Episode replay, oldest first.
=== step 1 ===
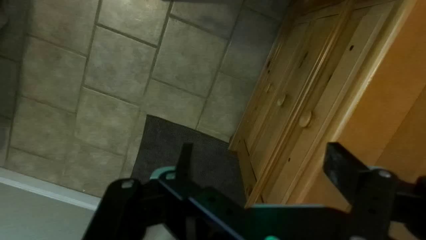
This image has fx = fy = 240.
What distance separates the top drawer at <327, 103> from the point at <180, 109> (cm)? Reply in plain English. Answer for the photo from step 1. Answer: It's about 83 cm.
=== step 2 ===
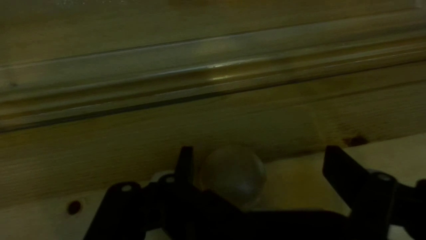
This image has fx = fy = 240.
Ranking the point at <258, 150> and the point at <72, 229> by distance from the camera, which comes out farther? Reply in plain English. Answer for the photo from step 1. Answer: the point at <72, 229>
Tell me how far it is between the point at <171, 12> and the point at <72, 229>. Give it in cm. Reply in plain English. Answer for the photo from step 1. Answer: Straight line: 121 cm.
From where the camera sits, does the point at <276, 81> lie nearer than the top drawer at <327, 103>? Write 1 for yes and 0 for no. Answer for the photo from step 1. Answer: 0
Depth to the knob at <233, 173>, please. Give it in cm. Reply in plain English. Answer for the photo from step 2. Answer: About 16 cm from the camera.
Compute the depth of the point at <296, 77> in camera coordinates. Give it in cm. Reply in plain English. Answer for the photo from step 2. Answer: 22 cm.
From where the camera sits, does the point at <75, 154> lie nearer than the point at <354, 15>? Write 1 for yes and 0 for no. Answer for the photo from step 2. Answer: 1
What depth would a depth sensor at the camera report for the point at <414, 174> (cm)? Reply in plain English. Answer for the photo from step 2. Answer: Somewhere near 18 cm.
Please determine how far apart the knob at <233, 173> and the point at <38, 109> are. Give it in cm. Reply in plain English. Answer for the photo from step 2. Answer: Roughly 16 cm.
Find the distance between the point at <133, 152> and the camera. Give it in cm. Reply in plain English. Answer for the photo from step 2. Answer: 18 cm.
